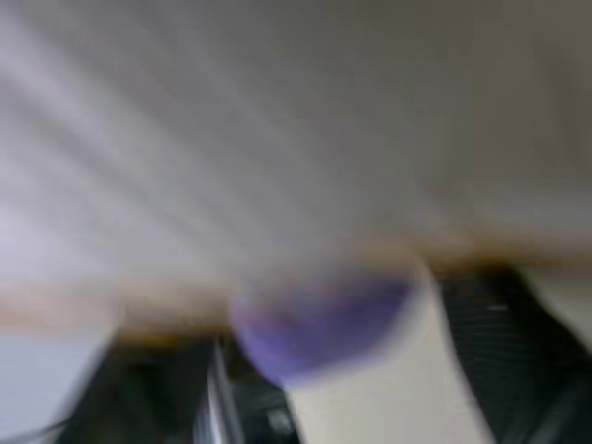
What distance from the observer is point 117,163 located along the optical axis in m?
0.067

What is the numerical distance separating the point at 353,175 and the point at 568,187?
0.149 feet

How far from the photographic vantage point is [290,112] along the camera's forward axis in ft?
0.205

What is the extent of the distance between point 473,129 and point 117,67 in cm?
6.1

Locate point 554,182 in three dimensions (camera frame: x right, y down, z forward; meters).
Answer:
(0.053, -0.009, 0.074)

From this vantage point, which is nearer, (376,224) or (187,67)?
(187,67)

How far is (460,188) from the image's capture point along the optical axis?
73 millimetres

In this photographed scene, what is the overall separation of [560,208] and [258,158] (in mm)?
64

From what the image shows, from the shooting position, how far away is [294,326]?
0.090 metres

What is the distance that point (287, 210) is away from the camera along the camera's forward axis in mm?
74

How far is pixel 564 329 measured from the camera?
0.064 m

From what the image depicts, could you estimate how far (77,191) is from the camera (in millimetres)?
70

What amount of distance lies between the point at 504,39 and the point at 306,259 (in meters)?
0.055

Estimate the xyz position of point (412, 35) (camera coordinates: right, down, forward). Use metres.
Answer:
(0.017, -0.029, 0.055)

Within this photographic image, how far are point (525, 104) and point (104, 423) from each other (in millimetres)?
92

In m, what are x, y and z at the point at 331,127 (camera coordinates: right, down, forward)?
(0.006, -0.017, 0.064)

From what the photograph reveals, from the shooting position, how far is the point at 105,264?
8.1 cm

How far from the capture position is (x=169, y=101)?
0.061 metres

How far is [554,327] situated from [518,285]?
0.48 inches
